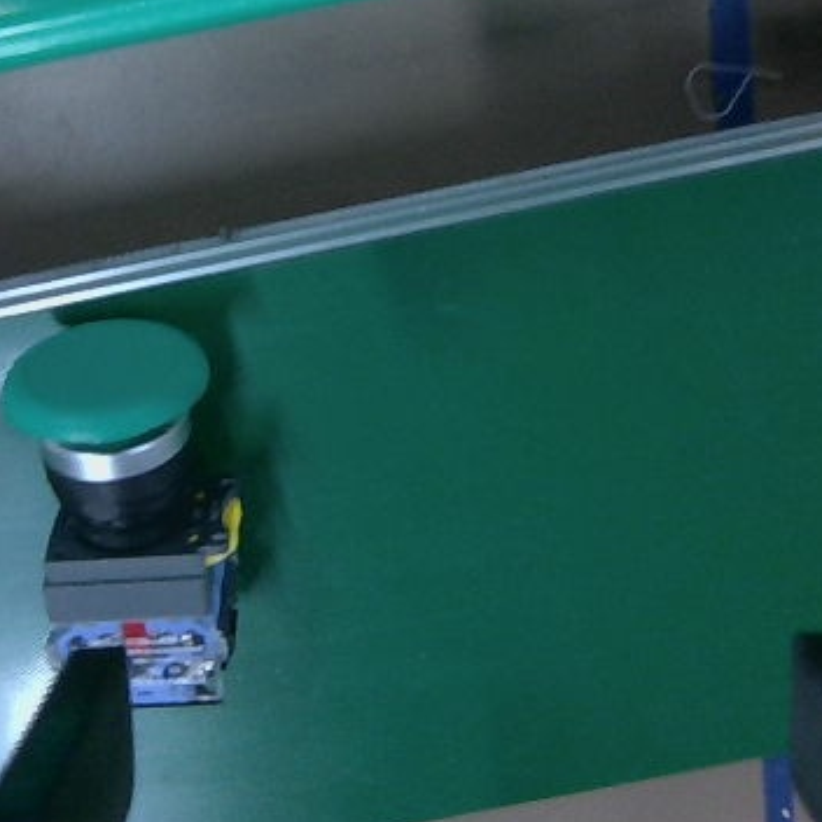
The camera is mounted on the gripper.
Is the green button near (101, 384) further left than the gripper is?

yep

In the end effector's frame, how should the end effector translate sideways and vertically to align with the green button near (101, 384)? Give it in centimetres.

left 6.5cm / up 3.0cm

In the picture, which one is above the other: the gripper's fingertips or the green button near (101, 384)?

the green button near (101, 384)

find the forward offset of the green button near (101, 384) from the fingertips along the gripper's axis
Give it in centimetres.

5.4cm

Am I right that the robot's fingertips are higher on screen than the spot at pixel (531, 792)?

yep

